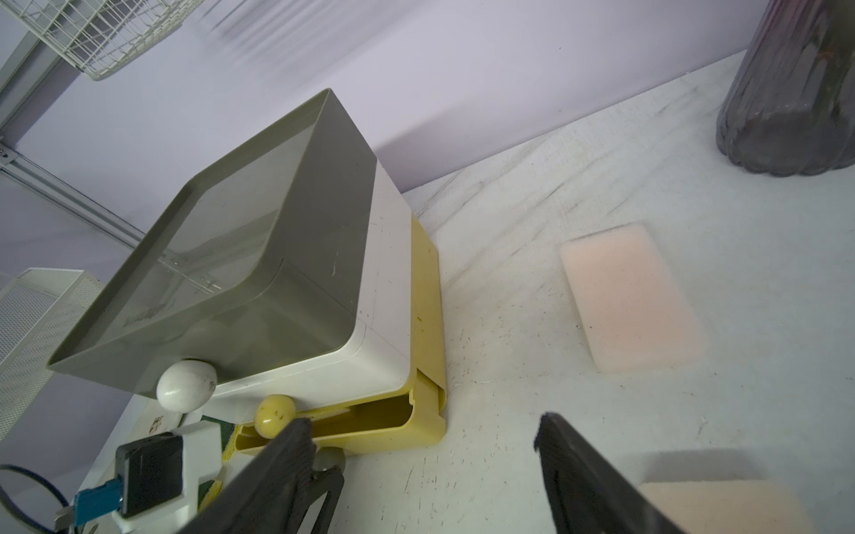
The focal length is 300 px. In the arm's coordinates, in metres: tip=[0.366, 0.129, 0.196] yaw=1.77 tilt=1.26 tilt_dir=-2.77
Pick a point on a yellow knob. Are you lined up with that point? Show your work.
Yellow knob: at (277, 410)
Going straight down, the gripper lands at: (542, 504)
Offset right in the image ≈ -0.153 m
Offset up in the image ≈ 0.046 m
Image right, in the arm's axes = (cos(yaw), sin(yaw)) = (cos(1.77), sin(1.77)) = (-0.198, 0.980)
Image up, in the arm's axes = (-sin(yaw), cos(yaw)) = (-0.980, -0.198)
Move = offset right · image right + offset up · image up = -0.153 · (-0.198, 0.980) + 0.046 · (-0.980, -0.198) = (-0.015, -0.159) m
Goal = tip + move = (0.366, 0.129) + (-0.015, -0.159) = (0.351, -0.030) m
Distance to move = √((-0.015)² + (-0.159)²) = 0.160 m
Lined up (within 0.02 m)? 0.160 ≥ 0.02, so no
